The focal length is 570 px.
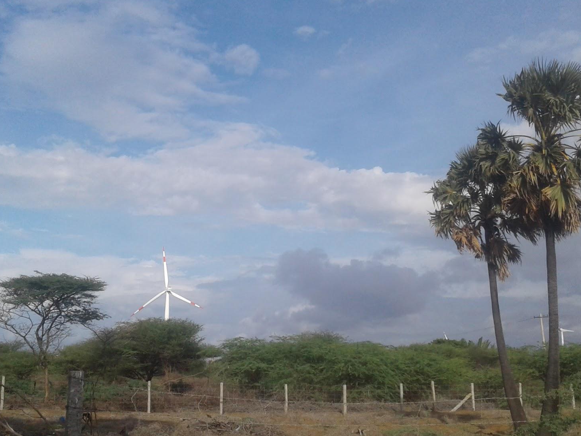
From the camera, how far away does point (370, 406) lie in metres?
22.6

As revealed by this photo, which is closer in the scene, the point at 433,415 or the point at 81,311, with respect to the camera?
the point at 433,415

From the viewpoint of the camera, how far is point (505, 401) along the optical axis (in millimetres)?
22039

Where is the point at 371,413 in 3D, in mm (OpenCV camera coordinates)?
(2919, 7102, 20581)

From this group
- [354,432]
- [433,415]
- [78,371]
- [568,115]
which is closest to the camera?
[78,371]

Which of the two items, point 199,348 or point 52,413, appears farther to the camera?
point 199,348

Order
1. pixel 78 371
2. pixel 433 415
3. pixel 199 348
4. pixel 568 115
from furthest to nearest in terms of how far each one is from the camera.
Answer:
pixel 199 348 → pixel 433 415 → pixel 568 115 → pixel 78 371

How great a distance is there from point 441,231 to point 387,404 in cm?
713

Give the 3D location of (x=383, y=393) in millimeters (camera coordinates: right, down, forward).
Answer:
(3933, 7417, 23938)

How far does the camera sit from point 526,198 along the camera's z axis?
1327 cm

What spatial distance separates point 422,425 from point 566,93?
9.25 metres

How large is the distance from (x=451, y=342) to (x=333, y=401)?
2184cm

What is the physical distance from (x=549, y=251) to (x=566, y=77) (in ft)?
13.3

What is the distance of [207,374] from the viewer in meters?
27.1

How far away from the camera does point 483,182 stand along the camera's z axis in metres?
15.3

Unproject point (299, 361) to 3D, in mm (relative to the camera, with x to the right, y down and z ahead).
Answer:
(395, 6507, 25674)

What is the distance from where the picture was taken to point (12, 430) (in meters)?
3.34

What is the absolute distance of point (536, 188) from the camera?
13290mm

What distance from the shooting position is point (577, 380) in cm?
877

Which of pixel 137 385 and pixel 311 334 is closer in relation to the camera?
pixel 137 385

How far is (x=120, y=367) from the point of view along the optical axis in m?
27.8

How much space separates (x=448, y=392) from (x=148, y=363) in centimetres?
1466

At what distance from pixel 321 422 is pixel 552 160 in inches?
407
